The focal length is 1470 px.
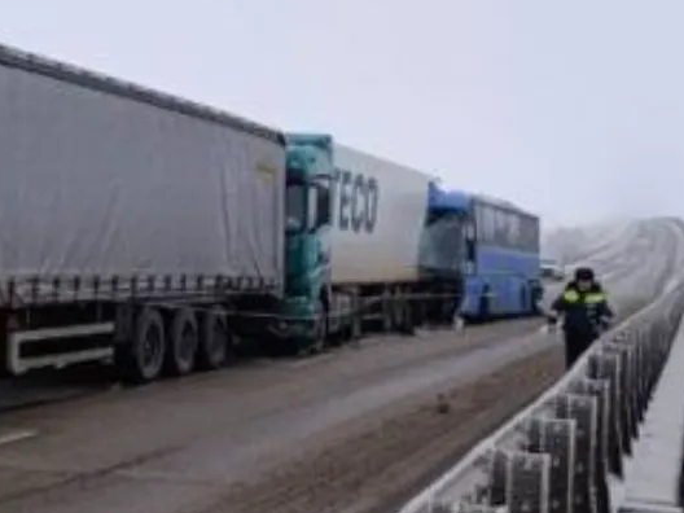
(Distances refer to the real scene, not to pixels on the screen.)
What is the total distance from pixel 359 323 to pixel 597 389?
24002 mm

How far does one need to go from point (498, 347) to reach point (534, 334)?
6526 mm

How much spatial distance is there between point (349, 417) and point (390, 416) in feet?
1.61

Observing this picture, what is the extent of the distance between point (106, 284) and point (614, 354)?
8550mm

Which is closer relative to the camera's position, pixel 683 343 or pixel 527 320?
pixel 683 343

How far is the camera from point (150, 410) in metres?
16.5

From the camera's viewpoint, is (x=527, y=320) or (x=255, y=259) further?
(x=527, y=320)

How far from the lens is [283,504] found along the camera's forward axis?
33.8 feet

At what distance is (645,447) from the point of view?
1317cm

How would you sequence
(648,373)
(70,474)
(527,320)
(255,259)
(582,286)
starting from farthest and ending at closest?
(527,320)
(255,259)
(582,286)
(648,373)
(70,474)

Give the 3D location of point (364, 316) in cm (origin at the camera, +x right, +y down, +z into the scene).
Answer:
(51, 140, 3375)

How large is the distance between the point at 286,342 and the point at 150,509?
1756 centimetres

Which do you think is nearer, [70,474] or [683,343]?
[70,474]

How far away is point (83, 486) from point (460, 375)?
12640 mm

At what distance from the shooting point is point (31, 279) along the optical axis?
16.1m

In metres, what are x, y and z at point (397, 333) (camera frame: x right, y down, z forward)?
(1.35, 1.93, 36.39)

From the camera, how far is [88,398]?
58.3 feet

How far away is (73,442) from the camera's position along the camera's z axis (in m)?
13.4

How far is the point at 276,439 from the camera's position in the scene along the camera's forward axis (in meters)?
14.0

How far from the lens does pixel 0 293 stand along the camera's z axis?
15368 mm

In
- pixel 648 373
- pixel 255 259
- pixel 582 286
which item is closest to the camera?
pixel 648 373

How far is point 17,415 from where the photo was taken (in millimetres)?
15591

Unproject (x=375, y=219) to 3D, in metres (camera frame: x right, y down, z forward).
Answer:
(0.74, -0.81, 33.53)
